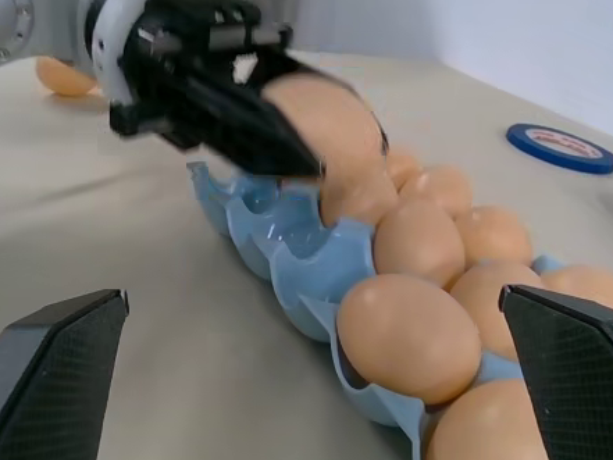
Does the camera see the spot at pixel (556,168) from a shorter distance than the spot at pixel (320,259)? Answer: No
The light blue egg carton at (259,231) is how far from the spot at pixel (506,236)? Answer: About 0.112 m.
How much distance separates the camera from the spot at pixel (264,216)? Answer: Its depth is about 0.252 m.
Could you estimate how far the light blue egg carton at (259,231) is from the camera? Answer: Maybe 0.250 m.
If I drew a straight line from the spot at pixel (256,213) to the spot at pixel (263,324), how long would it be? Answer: I get 0.056 m.
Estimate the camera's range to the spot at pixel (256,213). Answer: It's roughly 0.267 m from the lens.
